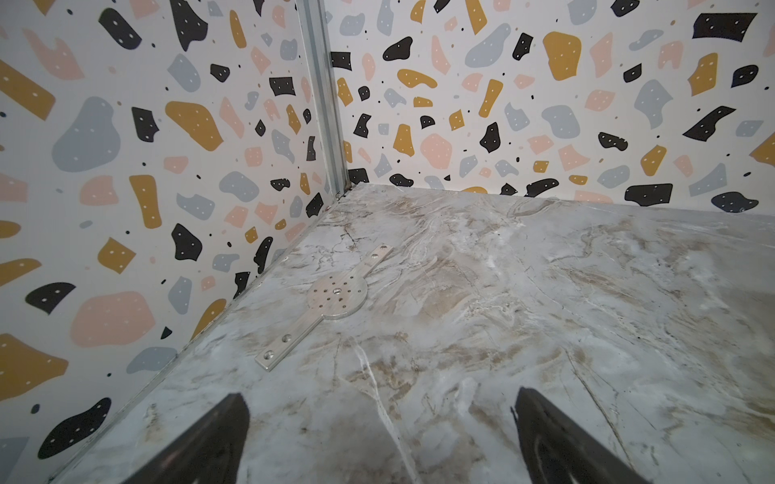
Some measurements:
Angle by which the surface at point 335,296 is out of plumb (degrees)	89 degrees
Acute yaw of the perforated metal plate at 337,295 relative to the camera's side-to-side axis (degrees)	59 degrees
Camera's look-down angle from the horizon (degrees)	33 degrees
